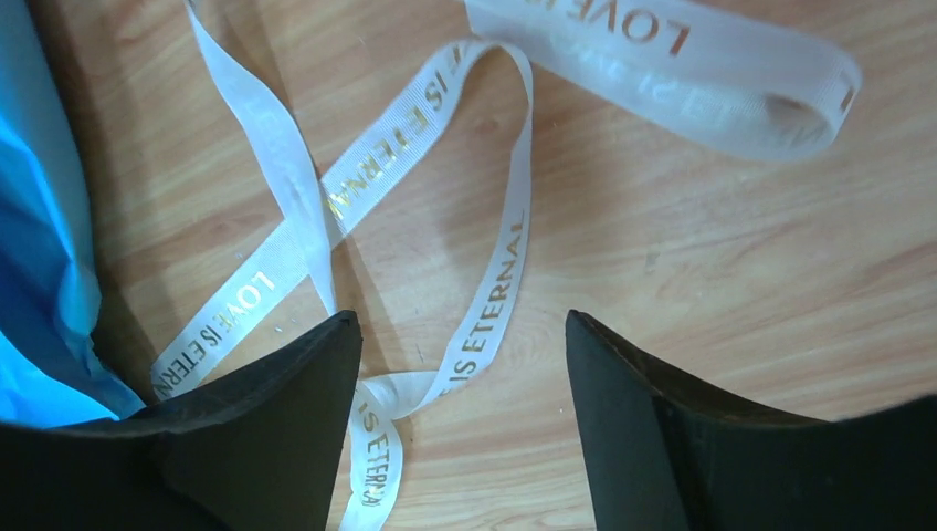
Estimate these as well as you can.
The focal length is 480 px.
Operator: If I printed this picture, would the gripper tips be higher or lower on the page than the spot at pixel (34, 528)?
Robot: higher
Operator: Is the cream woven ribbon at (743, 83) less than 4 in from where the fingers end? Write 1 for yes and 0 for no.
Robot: 0
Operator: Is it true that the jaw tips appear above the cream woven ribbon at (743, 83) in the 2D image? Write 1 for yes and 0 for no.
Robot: 0
